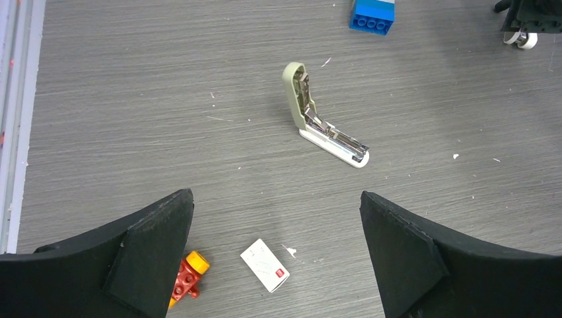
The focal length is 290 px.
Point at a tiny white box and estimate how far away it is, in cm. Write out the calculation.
Position in the image: (264, 264)
Edge pixels: (249, 247), (280, 284)
Apparent size = √((280 − 249)² + (284 − 247)²) = 48 px
Physical size ≈ 5.5 cm
Distance = focal length × physical size ÷ apparent size = 290 × 5.5 ÷ 48 = 33.2 cm
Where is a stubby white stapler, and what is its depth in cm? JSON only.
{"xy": [317, 129], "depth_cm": 38.2}
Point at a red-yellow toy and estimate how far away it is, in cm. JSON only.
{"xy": [193, 266], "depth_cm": 31.9}
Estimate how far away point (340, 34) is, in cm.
47.4
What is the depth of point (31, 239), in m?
0.337
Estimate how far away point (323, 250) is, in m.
0.361
